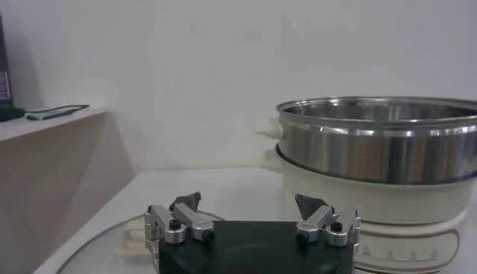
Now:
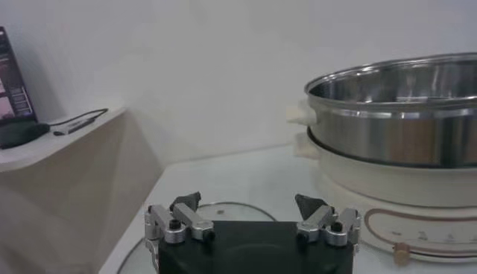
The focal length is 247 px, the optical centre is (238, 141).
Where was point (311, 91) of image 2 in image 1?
[282, 110]
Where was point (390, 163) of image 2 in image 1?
[345, 177]
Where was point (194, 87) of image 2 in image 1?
[179, 98]
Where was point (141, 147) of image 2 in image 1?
[116, 149]
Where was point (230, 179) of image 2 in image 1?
[200, 191]
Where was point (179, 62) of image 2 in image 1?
[168, 72]
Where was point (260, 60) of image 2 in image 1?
[245, 83]
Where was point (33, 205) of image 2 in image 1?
out of view
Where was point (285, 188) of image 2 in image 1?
[252, 204]
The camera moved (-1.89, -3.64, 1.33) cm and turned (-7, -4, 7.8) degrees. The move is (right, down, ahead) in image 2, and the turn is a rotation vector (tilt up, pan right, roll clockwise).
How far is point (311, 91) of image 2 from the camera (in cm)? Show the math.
Match in image 1: (282, 110)
Lens distortion: small
Without the rotation = (282, 110) rotated by (7, 4, -7.8) degrees = (294, 71)
Disparity in y = 71 - 91 = -20 px
Pixels from centre = 71 - 141 = -70 px
Depth = (focal length * move down - pixels from centre * move ahead) / disparity = (247 * (-3.64) - (-70) * 1.33) / (-20) = (-899.08 - (-93.1)) / (-20) = -805.98 / (-20) = 40.3 cm
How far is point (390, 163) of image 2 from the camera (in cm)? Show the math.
Match in image 1: (345, 177)
Lens distortion: small
Without the rotation = (345, 177) rotated by (7, 4, -7.8) degrees = (367, 131)
Disparity in y = 131 - 163 = -32 px
Pixels from centre = 131 - 141 = -10 px
Depth = (focal length * move down - pixels from centre * move ahead) / disparity = (247 * (-3.64) - (-10) * 1.33) / (-32) = (-899.08 - (-13.3)) / (-32) = -885.78 / (-32) = 27.7 cm
